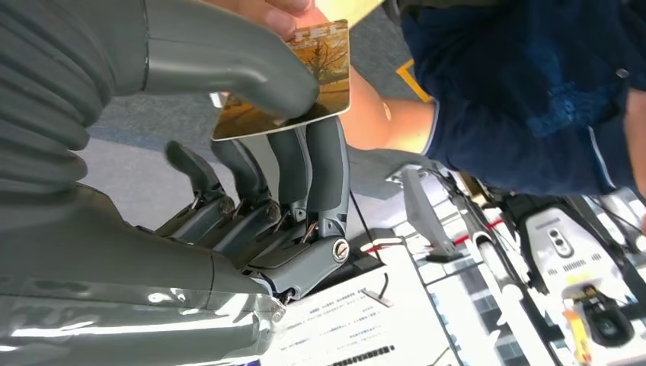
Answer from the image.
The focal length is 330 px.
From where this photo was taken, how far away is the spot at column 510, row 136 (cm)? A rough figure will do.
Its depth is about 44 centimetres.
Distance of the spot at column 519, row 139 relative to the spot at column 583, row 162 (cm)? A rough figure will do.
They're about 8 centimetres apart.
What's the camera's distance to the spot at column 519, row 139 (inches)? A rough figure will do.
Around 17 inches.
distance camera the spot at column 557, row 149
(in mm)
Approximately 432 millimetres.
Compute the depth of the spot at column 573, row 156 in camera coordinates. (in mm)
The camera is 427 millimetres from the spot at column 573, row 156.
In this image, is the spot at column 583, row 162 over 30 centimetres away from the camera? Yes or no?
yes
